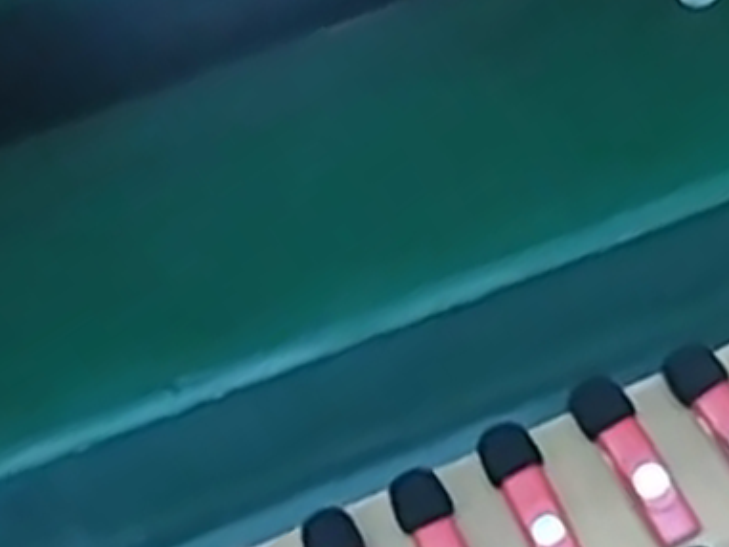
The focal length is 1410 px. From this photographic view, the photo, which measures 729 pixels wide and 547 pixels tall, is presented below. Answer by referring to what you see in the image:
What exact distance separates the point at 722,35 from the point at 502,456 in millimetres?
278

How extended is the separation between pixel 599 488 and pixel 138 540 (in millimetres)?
165

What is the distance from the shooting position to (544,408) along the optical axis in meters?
0.500

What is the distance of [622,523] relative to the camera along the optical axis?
0.477 metres

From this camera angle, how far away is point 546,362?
544mm

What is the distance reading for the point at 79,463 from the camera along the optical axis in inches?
20.40

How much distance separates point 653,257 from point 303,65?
7.13 inches

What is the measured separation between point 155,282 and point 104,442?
81 millimetres

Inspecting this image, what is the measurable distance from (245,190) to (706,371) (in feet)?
0.699

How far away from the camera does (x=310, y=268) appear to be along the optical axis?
0.573 m

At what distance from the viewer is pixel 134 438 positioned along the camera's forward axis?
52.8cm

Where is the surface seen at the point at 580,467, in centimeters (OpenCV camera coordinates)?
(7.6, 6.8, 48.7)

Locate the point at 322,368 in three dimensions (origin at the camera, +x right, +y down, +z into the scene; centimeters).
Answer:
(-1.6, 3.7, 54.5)

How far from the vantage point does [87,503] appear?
50.9 centimetres

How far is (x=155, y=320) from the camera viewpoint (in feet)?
1.853

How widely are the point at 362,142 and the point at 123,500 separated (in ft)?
0.613

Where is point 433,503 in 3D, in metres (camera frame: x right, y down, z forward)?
(0.024, 0.079, 0.481)

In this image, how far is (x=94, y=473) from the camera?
517mm
